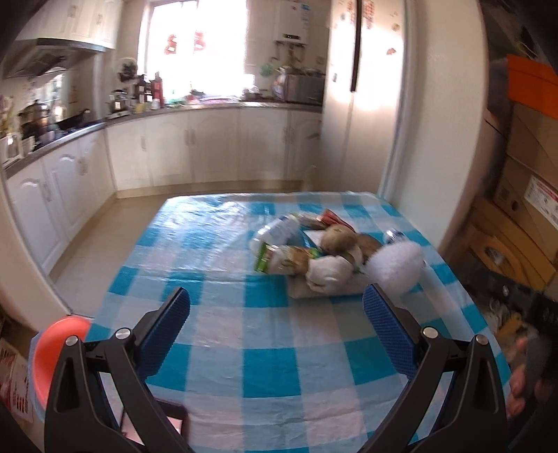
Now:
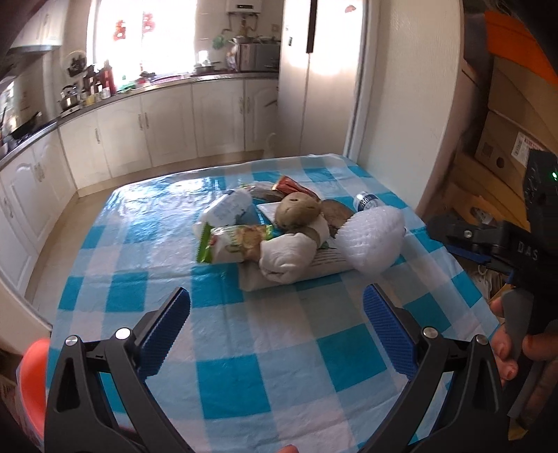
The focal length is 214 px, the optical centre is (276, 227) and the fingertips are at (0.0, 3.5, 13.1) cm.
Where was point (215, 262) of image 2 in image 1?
[270, 273]
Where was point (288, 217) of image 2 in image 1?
[332, 243]
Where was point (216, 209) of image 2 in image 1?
[272, 231]
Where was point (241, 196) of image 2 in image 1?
[292, 222]
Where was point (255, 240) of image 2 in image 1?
[303, 258]
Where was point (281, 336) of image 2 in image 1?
[315, 336]
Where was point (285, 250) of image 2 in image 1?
[329, 267]
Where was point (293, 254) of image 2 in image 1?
[335, 271]
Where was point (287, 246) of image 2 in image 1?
[331, 264]
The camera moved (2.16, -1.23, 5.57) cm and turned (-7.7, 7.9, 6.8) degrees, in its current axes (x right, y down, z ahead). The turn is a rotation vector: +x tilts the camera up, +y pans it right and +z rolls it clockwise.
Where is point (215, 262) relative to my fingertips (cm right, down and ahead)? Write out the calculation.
Match in image 1: (270, 273)
Lens distortion: too large to triangulate
Estimated depth ≈ 21.0 cm
Right of the camera ≈ -6.2 cm
Down from the camera ≈ 3.6 cm
Offset = (right, down, depth) - fingertips = (-6.2, 3.6, 21.0) - (0.0, 3.5, 13.1) = (-6.2, 0.1, 7.9) cm
Would closing now pinch that exact spot? no
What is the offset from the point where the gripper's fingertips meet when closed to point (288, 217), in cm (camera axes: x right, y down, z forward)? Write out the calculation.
Match in image 1: (332, 243)
Lens distortion: too large to triangulate
Estimated depth ≈ 21.8 cm
Right of the camera = (x - centre x) × depth / focal length = (288 - 276) × 21.8 / 214 = 1.2 cm
Down from the camera = (y - centre y) × depth / focal length = (217 - 227) × 21.8 / 214 = -1.0 cm
Offset = (right, down, depth) - fingertips = (1.2, -1.0, 21.8) - (0.0, 3.5, 13.1) = (1.2, -4.5, 8.7) cm
Would closing now pinch that exact spot? no
